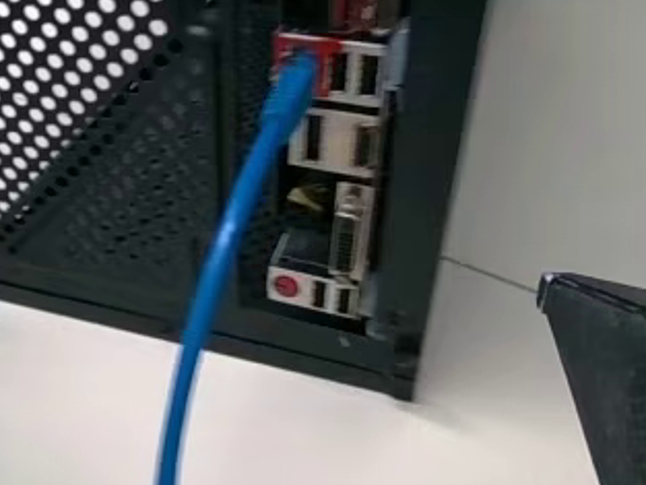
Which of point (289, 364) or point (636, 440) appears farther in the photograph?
point (289, 364)

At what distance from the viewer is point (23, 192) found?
0.276 meters

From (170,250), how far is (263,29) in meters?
0.092

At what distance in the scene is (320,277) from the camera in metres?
0.274

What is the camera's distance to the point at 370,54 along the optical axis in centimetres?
21.9

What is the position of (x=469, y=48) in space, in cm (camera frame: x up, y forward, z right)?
(4.8, 21.0, 3.6)

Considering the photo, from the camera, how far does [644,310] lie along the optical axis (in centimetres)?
8.9

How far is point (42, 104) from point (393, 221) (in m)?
0.116

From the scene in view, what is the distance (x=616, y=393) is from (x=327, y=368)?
0.209 meters

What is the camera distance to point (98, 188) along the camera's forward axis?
0.269 meters

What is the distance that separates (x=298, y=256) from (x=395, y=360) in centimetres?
5.1

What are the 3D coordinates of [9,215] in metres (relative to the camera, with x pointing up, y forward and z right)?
(0.010, 0.284, -0.114)

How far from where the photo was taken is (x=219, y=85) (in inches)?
9.19

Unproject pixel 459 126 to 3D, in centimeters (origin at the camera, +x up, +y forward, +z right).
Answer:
(3.1, 22.6, 3.5)

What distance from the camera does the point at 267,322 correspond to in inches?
11.49

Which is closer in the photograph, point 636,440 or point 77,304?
point 636,440

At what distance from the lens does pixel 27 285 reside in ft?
1.006

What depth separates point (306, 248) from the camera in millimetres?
268

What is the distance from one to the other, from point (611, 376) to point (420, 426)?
0.199 meters

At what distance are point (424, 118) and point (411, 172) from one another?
0.060ft
